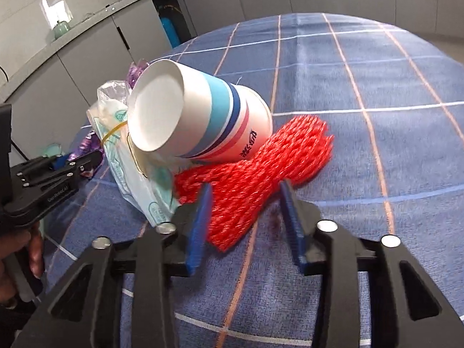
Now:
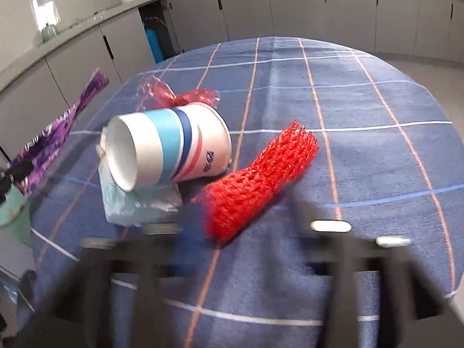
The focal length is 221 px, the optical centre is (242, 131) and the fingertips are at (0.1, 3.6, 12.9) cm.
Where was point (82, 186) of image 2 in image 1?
[95, 185]
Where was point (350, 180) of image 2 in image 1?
[399, 169]
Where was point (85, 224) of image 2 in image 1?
[96, 225]
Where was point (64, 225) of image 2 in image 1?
[74, 228]
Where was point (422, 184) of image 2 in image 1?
out of view
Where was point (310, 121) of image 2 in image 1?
[347, 100]
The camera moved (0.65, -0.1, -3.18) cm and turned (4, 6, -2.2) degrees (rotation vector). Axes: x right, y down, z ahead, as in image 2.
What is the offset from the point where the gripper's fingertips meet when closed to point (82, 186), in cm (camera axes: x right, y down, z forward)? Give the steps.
Match in image 1: (95, 185)
Lens distortion: too large to triangulate
Estimated depth ~ 21.2 cm
Right of the camera ~ -19.7 cm
Down from the camera ~ 6.8 cm
Offset = (right, down, depth) - fingertips = (-19.7, 6.8, 21.2) - (0.1, 3.6, 12.9) = (-19.8, 3.2, 8.3) cm
Would closing now pinch that exact spot? no
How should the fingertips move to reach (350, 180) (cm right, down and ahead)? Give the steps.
Match in image 1: (399, 169)
Lens distortion: too large to triangulate
Estimated depth ~ 17.2 cm
Right of the camera ~ 9.3 cm
Down from the camera ~ 4.3 cm
Offset = (right, down, depth) - fingertips = (9.3, 4.3, 17.2) - (0.1, 3.6, 12.9) = (9.2, 0.7, 4.3) cm
Would closing now pinch that exact spot? no
